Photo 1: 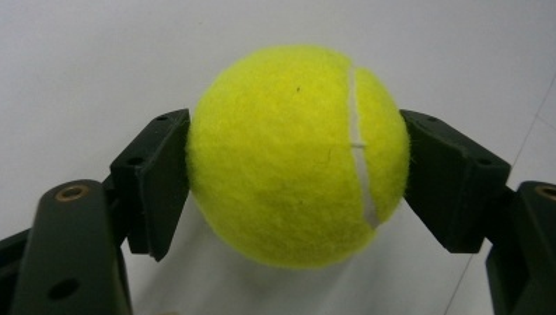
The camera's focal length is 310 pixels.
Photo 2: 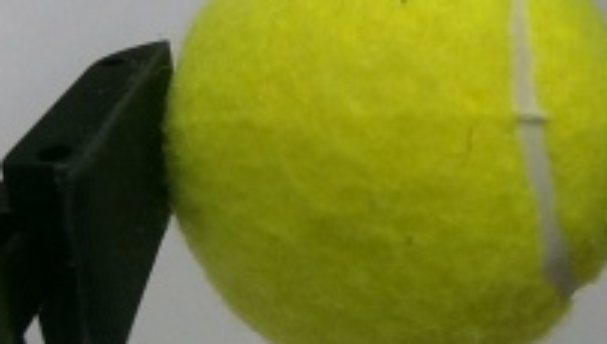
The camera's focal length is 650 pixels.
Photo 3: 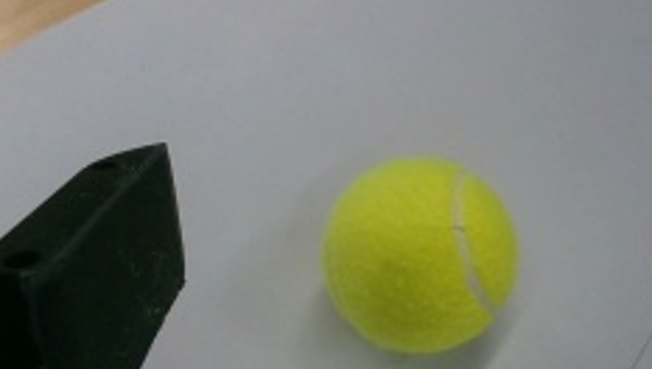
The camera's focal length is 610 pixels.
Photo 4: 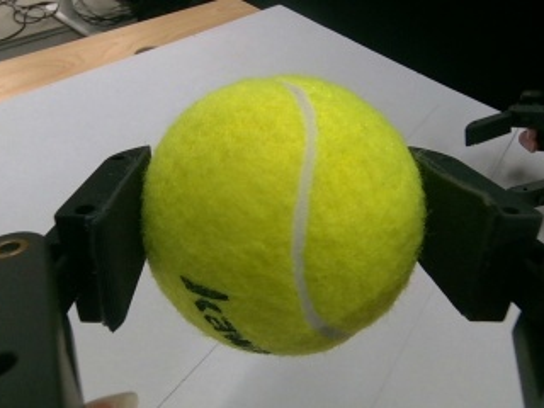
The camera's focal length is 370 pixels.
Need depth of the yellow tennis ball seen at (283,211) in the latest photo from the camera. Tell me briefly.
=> 5.8 cm.
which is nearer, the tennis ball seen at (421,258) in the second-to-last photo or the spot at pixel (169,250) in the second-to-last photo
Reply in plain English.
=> Looks like the spot at pixel (169,250) in the second-to-last photo.
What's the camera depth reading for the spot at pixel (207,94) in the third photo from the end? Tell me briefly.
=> Estimated at 7.2 cm.
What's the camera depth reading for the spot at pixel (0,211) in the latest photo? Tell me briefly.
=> Approximately 25.4 cm.
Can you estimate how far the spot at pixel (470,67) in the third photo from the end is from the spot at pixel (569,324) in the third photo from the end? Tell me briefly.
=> Around 19.1 cm, point to point.
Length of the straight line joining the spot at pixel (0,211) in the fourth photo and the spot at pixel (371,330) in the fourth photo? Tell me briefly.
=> Around 27.4 cm, point to point.
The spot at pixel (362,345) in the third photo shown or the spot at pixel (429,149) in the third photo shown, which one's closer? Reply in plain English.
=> Should be the spot at pixel (362,345) in the third photo shown.
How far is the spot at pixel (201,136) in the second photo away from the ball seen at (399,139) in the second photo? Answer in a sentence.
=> I get 2.4 cm.
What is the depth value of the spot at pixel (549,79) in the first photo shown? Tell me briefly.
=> Maybe 17.2 cm.
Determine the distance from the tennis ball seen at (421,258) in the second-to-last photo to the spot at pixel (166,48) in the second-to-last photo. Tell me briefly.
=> Around 19.0 cm, point to point.
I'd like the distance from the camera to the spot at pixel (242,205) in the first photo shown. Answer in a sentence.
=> That's 6.5 cm.
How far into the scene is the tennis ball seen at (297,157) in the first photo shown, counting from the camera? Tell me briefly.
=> Close to 5.9 cm.
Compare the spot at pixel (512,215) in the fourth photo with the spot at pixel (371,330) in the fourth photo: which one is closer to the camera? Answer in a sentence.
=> It looks like the spot at pixel (512,215) in the fourth photo is nearer.
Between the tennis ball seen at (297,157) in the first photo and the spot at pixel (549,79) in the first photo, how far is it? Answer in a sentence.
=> I get 19.2 cm.
